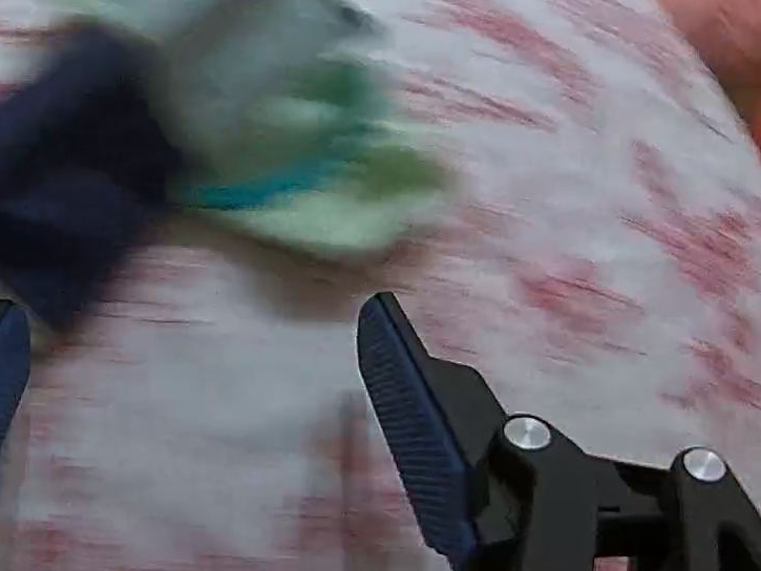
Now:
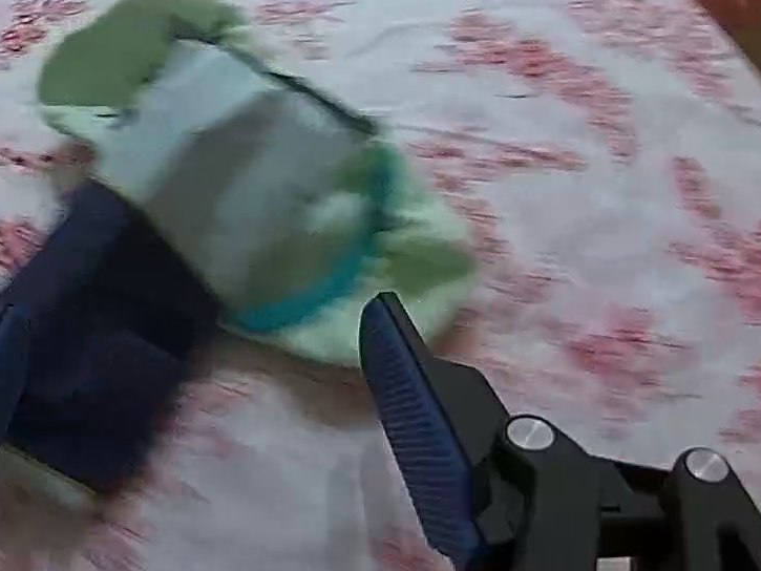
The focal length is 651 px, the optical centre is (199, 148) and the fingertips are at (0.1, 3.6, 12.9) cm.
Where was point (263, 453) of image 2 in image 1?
[212, 330]
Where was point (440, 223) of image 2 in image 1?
[411, 141]
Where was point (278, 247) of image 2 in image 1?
[255, 130]
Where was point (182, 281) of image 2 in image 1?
[155, 140]
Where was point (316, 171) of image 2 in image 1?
[305, 65]
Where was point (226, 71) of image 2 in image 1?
out of view
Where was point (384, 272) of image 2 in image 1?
[351, 176]
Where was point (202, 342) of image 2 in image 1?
[159, 214]
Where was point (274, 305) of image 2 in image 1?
[240, 184]
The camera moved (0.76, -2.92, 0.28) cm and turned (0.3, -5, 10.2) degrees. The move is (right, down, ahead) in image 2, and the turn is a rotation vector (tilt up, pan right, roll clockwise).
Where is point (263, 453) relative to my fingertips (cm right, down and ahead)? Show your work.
In image 1: (212, 330)
Lens distortion: too large to triangulate
Depth by eye ≈ 13.2 cm
Right of the camera ≈ 1.4 cm
Down from the camera ≈ 6.7 cm
Offset = (right, down, depth) − fingertips = (1.4, 6.7, 13.2) − (0.1, 3.6, 12.9) = (1.3, 3.1, 0.3) cm
Between the fingers? no
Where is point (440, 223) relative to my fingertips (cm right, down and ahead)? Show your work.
In image 1: (411, 141)
Lens distortion: small
Corrected for the turn = (411, 141) rotated by (-0.3, 5, -10.2) degrees = (471, 100)
Shift in y = 100 − 223 = -123 px
Pixels from centre = 100 − 148 = -48 px
Depth = (focal length × move down − pixels from centre × move ahead) / shift = (651 × (-2.92) − (-48) × 0.28) / (-123) = (-1900.92 − (-13.44)) / (-123) = -1887.48 / (-123) = 15.3 cm
Right of the camera ≈ 6.0 cm
Down from the camera ≈ 1.9 cm
Offset = (right, down, depth) − fingertips = (6.0, 1.9, 15.3) − (0.1, 3.6, 12.9) = (5.9, -1.7, 2.4) cm
Between the fingers? no
